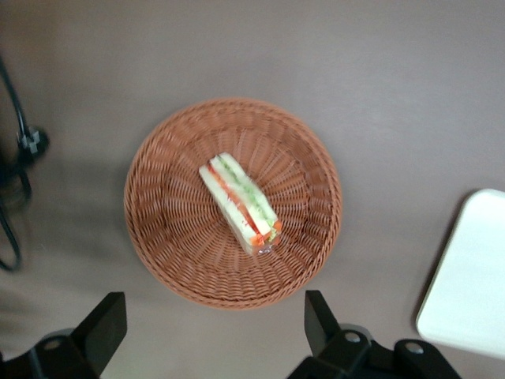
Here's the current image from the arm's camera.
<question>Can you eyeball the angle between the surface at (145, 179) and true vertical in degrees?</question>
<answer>29 deg</answer>
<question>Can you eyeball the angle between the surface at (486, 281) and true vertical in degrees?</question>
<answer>89 deg</answer>
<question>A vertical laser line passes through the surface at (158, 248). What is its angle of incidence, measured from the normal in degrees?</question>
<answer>59 deg</answer>
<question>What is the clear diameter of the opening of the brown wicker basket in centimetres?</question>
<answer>27.3 cm</answer>
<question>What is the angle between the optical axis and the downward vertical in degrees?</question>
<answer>11 deg</answer>
